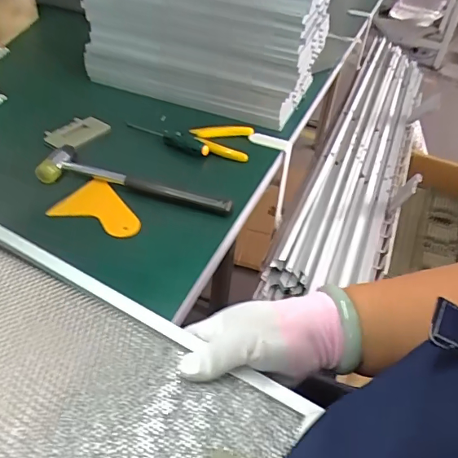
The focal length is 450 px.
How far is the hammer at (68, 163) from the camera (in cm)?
54.6
